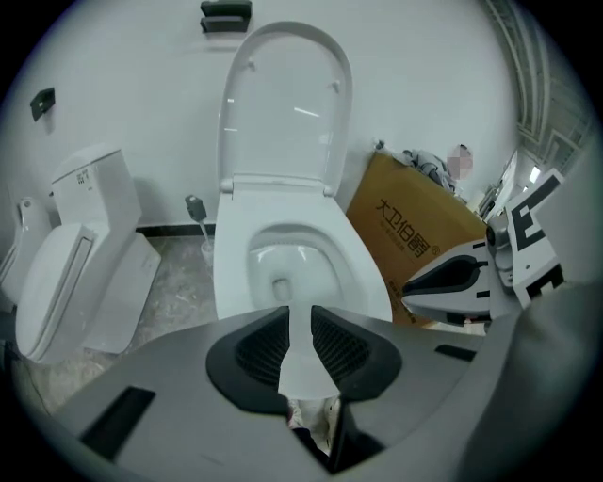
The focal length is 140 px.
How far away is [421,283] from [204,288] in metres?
0.815

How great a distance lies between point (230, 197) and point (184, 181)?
45.6 centimetres

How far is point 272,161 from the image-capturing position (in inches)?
16.04

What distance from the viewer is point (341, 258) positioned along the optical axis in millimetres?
347

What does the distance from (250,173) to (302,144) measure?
0.625 feet

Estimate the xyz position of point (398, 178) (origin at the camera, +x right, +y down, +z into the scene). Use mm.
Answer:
(449, -279, 545)

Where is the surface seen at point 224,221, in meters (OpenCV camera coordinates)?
(-0.176, -0.041, 0.308)

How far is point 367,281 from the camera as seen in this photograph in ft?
0.931

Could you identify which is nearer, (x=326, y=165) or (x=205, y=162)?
(x=326, y=165)

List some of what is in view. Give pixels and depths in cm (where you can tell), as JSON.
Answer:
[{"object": "white oval plastic toilet seat", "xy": [286, 103]}, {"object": "white ceramic toilet bowl", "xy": [230, 278], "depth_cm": 22.4}]

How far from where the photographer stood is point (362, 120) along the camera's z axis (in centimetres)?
54.0

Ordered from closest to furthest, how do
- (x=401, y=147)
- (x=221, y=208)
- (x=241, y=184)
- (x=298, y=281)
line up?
(x=221, y=208) < (x=241, y=184) < (x=298, y=281) < (x=401, y=147)

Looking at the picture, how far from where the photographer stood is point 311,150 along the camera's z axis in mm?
417

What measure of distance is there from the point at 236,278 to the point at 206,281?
584 mm

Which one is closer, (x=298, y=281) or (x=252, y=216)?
(x=252, y=216)

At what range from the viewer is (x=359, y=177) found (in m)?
0.778

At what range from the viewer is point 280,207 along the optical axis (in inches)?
15.34

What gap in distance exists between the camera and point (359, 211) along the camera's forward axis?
2.685ft
